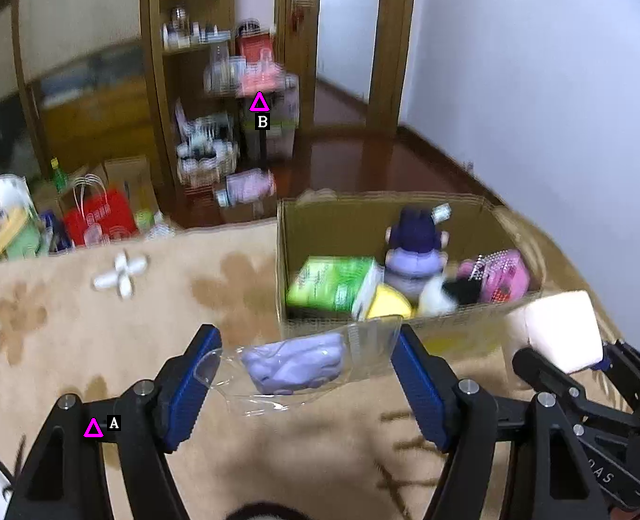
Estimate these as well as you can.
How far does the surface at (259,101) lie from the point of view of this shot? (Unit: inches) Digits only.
41.9
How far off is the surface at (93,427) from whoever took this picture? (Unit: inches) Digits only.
2.1
